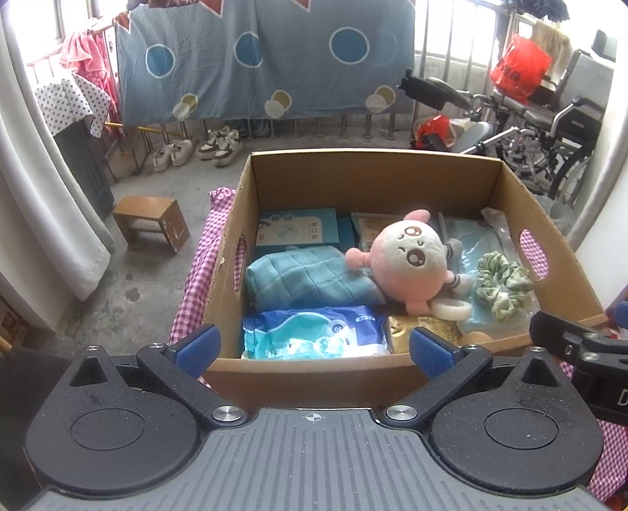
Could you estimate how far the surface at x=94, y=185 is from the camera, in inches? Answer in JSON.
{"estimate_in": 41.4}
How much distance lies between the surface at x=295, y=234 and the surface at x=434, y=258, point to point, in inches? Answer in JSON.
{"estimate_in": 7.1}
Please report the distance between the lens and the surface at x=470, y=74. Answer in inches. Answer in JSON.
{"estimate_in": 51.2}
